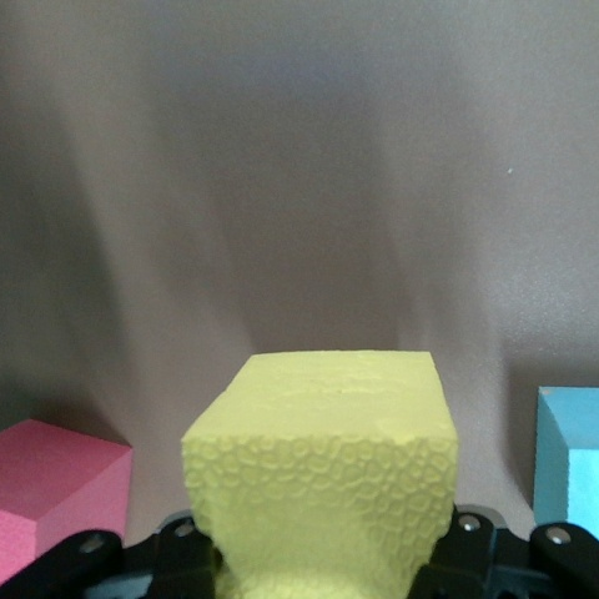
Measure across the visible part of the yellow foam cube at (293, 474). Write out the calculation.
Physical size ≈ 5.9 cm
Edges: (185, 474), (454, 474)
Size in the image = 454 − 185 = 269 px
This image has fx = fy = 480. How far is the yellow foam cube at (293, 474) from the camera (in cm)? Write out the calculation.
Distance = focal length × physical size ÷ size in the image = 480 × 5.9 ÷ 269 = 10.5 cm
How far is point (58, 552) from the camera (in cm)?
10.3
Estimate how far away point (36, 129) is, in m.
0.21
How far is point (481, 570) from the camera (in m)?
0.09
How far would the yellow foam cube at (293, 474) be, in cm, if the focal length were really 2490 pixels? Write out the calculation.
Distance = focal length × physical size ÷ size in the image = 2490 × 5.9 ÷ 269 = 54.6 cm
